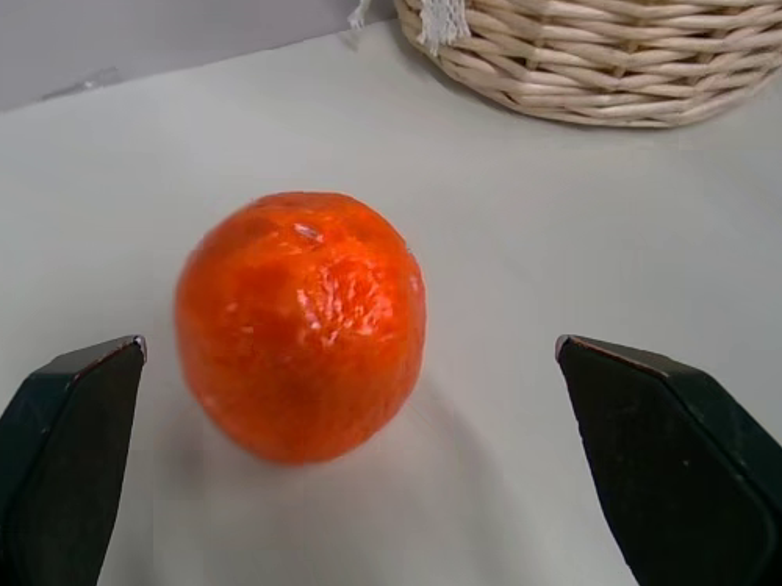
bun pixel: no bun visible
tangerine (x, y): (301, 327)
